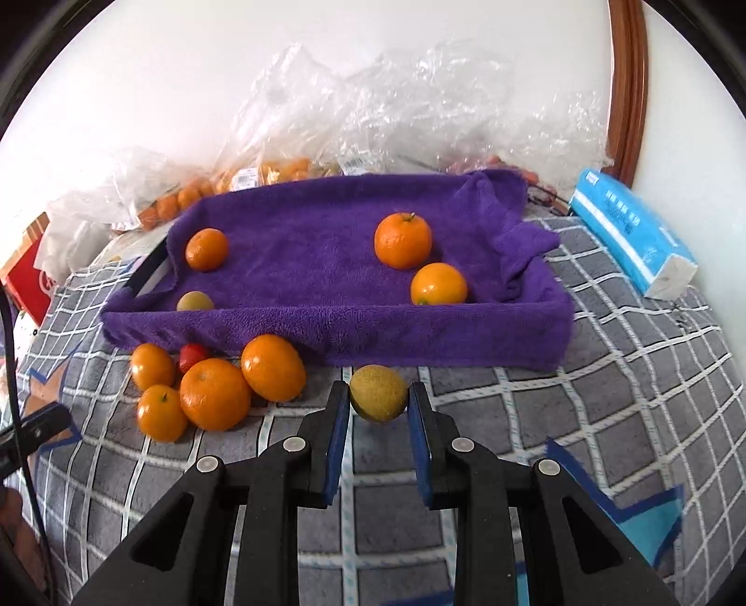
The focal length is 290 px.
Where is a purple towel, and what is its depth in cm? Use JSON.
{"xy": [301, 274], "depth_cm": 21.2}
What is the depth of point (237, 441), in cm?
12.5
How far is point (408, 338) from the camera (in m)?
0.143
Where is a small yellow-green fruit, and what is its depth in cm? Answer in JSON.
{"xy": [376, 388], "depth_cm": 10.9}
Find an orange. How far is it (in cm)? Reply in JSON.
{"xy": [216, 394], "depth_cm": 11.9}
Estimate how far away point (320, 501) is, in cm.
6.4
